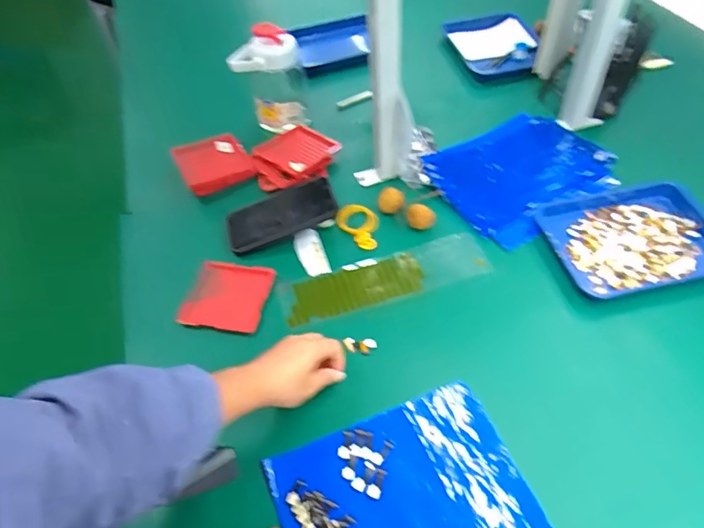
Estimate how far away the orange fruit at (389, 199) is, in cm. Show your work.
Opposite edges: (391, 186), (391, 214)
Physical size ≈ 4.0 cm
Size in the image = 214 - 186 = 28 px
Focal length ≈ 510 px
Distance = focal length × physical size / size in the image = 510 × 4.0 / 28 = 72.9 cm
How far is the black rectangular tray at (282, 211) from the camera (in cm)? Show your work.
Opposite edges: (228, 237), (333, 194)
Physical size ≈ 15.8 cm
Size in the image = √((333 - 228)² + (237 - 194)²) = 113 px
Distance = focal length × physical size / size in the image = 510 × 15.8 / 113 = 71.3 cm
